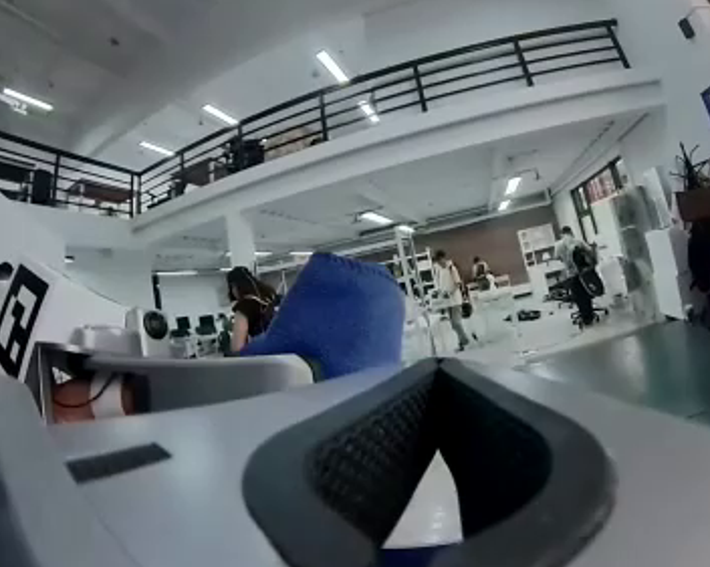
Input: What is the depth value of the spot at x=535, y=99?
Output: 2.33 metres
Input: How far off is the spot at x=561, y=216 from whoever took this picture?
Output: 4.41 metres
Input: What distance is the spot at x=644, y=267 from the camera at?
Output: 2.74 metres
Input: From where this photo was taken, how far away is the spot at x=295, y=47?
Output: 4.13 metres
Input: How far off is the spot at x=295, y=47 from the spot at x=557, y=3?
Output: 4.10 metres
Input: Report the depth value at the spot at x=634, y=273.
Output: 2.95 metres
Input: Please report the distance between the lens and the spot at x=557, y=3.
Output: 2.29 metres
Input: Say how far the spot at x=634, y=273 is from the spot at x=283, y=116.
Output: 5.29 metres
